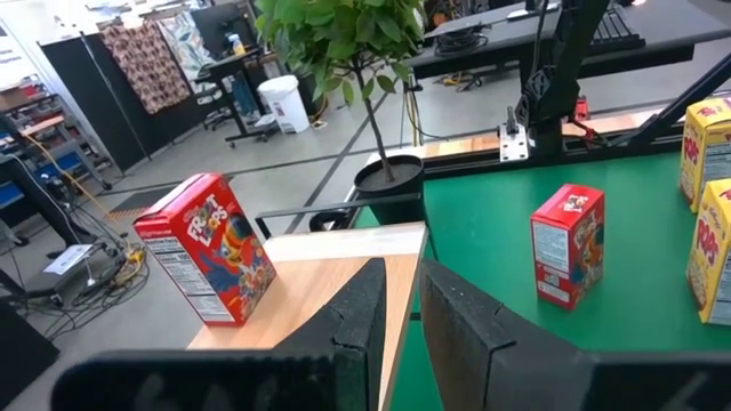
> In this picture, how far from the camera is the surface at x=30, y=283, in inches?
106.3 inches
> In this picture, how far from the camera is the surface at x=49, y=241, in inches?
135.9 inches
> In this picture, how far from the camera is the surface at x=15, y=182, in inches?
98.0 inches
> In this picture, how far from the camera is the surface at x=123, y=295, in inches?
96.0 inches
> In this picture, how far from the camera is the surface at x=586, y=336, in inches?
15.0 inches
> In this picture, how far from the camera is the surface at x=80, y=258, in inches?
109.2 inches
